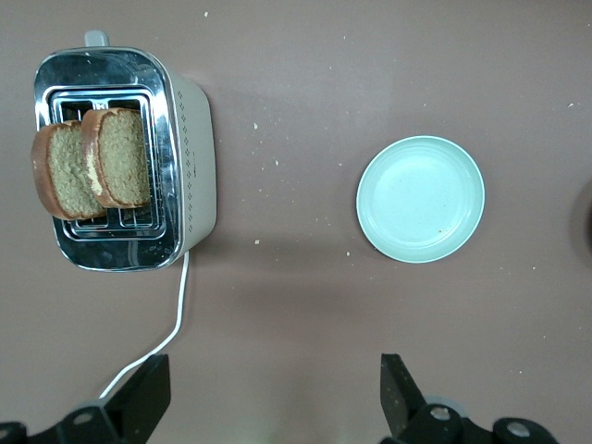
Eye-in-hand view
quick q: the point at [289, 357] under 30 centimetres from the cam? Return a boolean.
false

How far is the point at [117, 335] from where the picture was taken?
62.8 centimetres

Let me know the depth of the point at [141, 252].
41.1 centimetres

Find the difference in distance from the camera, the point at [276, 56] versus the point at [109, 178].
18.1 centimetres

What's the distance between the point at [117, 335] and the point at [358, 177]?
49.9 centimetres

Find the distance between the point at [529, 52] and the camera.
52.8 centimetres

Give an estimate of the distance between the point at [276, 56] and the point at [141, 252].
34.6 centimetres

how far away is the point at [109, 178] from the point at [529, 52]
59.8 centimetres

